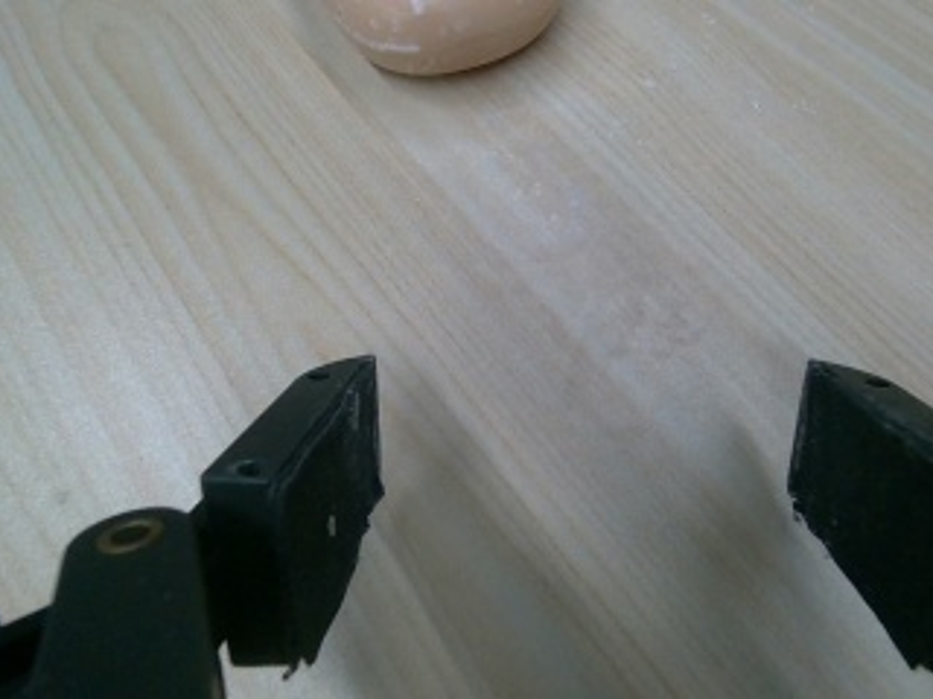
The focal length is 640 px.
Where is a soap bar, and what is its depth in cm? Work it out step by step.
Location: (424, 36)
Edges: (351, 37), (537, 37)
Apparent size = 537 - 351 = 186 px
True size ~ 3.9 cm
Depth = focal length * true size / apparent size = 640 * 3.9 / 186 = 13.4 cm
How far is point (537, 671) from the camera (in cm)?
10.4
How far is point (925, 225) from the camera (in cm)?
12.9
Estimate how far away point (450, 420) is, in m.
0.12
